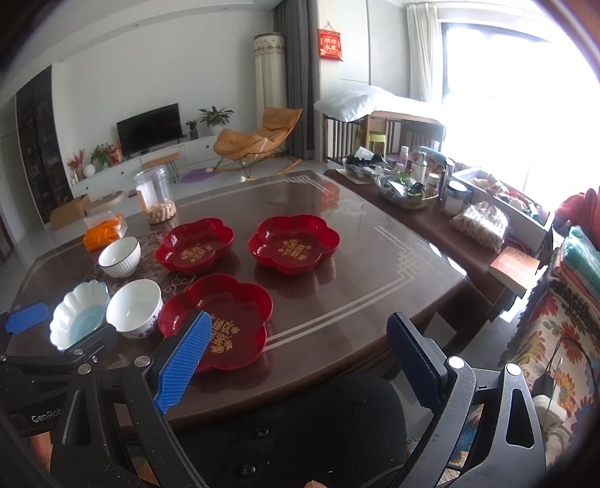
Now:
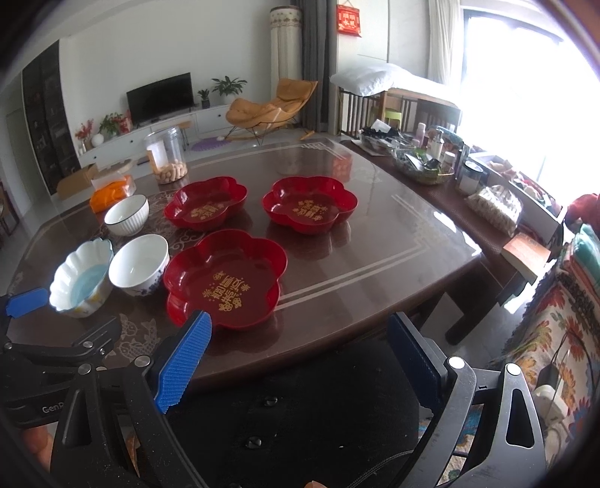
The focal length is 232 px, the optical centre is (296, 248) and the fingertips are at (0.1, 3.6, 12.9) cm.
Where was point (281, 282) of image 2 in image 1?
[270, 323]
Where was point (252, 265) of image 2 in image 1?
[241, 308]
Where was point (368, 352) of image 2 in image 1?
[353, 385]
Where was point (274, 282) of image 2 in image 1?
[261, 325]
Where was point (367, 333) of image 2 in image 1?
[352, 366]
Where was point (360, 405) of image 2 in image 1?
[345, 434]
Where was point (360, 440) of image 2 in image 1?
[343, 469]
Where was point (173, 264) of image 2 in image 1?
[167, 308]
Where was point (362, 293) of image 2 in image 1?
[346, 330]
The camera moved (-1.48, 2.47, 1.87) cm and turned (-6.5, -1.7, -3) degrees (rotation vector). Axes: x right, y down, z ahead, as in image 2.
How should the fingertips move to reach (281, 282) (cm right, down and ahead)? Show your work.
In image 1: (270, 323)
Lens distortion: too large to triangulate
Estimated depth: about 33.7 cm
Right of the camera = (x - centre x) * depth / focal length = (281 - 296) * 33.7 / 232 = -2.2 cm
Down from the camera = (y - centre y) * depth / focal length = (282 - 248) * 33.7 / 232 = 4.9 cm
From the fingertips = (right, down, depth) - fingertips = (-2.2, 4.9, 33.7) - (0.1, 3.6, 12.9) = (-2.3, 1.3, 20.8) cm
If I closed now, would that point be between the fingertips? no
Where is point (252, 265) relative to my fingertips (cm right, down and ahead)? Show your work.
In image 1: (241, 308)
Lens distortion: too large to triangulate
Estimated depth: about 35.2 cm
Right of the camera = (x - centre x) * depth / focal length = (252 - 296) * 35.2 / 232 = -6.7 cm
Down from the camera = (y - centre y) * depth / focal length = (265 - 248) * 35.2 / 232 = 2.6 cm
From the fingertips = (right, down, depth) - fingertips = (-6.7, 2.6, 35.2) - (0.1, 3.6, 12.9) = (-6.8, -1.0, 22.3) cm
If I closed now, would that point be between the fingertips? no
